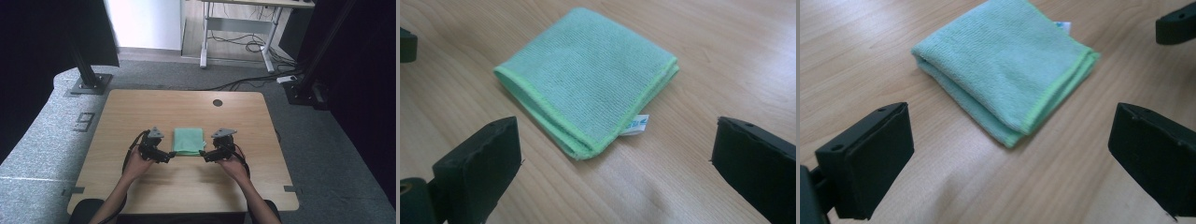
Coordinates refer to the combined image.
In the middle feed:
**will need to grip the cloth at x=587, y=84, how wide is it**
11.5 centimeters

